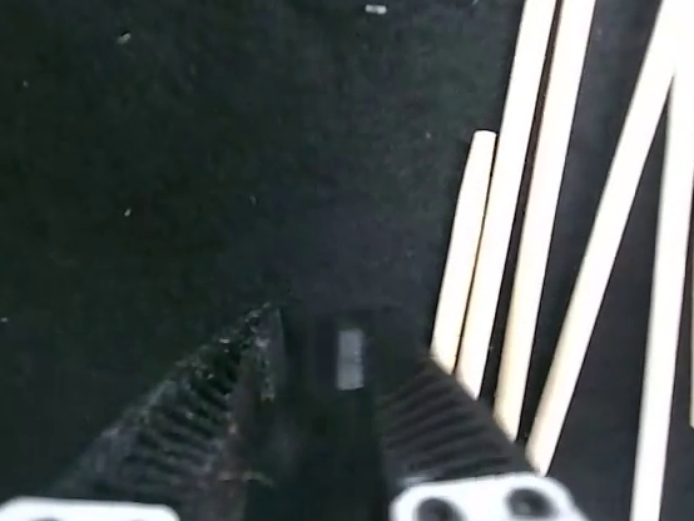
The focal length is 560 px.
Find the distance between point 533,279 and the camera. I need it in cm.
Somewhere near 12.7 cm.

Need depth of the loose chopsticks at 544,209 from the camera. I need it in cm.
The loose chopsticks at 544,209 sits about 12.4 cm away.

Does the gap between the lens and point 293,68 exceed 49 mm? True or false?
true

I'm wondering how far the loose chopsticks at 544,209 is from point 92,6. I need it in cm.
My estimate is 10.1 cm.

